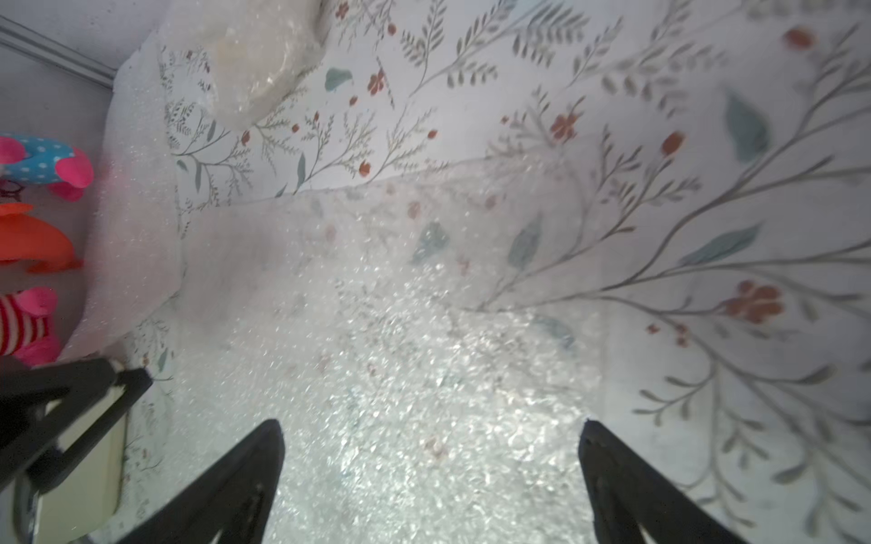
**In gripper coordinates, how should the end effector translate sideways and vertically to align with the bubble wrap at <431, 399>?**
left: 0.2 cm, down: 6.4 cm

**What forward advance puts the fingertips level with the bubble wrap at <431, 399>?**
7.1 cm

